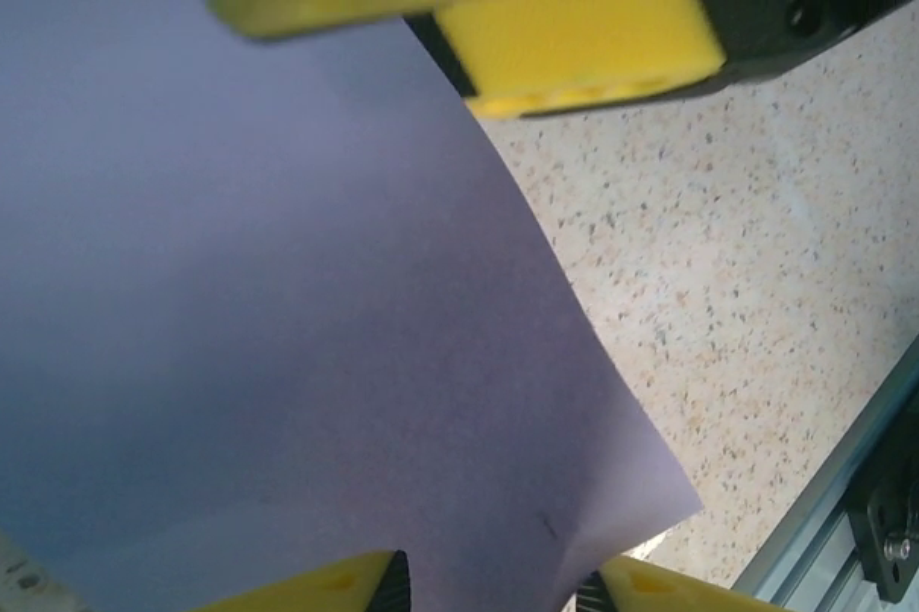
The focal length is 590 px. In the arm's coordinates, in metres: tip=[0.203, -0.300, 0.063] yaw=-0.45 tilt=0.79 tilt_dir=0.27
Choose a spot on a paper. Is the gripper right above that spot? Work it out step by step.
Paper: at (296, 340)
Spot straight below the gripper: (363, 519)
Error right in the picture ≈ -0.015 m
Error up in the picture ≈ 0.040 m
Picture right, in the arm's axes = (cos(yaw), sin(yaw)) = (cos(-0.45), sin(-0.45)) = (0.900, -0.435)
Picture up, in the arm's axes = (-sin(yaw), cos(yaw)) = (0.435, 0.900)
Move = error right × picture right + error up × picture up = -0.015 × (0.900, -0.435) + 0.040 × (0.435, 0.900) = (0.004, 0.043) m
Target = tip + move = (0.203, -0.300) + (0.004, 0.043) = (0.207, -0.257) m
Length of the move = √(0.004² + 0.043²) = 0.043 m
Lined up (within 0.02 m)? 0.043 ≥ 0.02, so no
